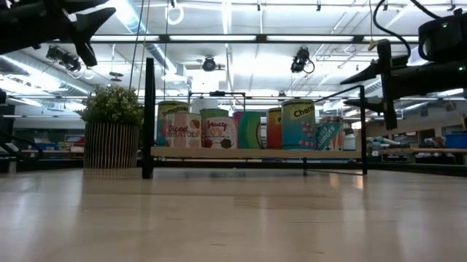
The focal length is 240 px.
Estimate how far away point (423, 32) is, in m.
0.459
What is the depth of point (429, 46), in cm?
44.5
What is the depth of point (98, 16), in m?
0.422
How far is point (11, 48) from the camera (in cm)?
38.1
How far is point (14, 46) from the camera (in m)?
0.380
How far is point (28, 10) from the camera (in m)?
0.367
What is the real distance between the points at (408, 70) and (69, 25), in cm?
62.1
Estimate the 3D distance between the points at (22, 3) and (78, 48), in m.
0.094
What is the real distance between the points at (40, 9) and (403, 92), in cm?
64.3
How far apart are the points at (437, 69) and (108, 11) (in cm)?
59.7
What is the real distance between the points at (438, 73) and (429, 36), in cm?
7.8
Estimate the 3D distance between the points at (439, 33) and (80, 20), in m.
0.645
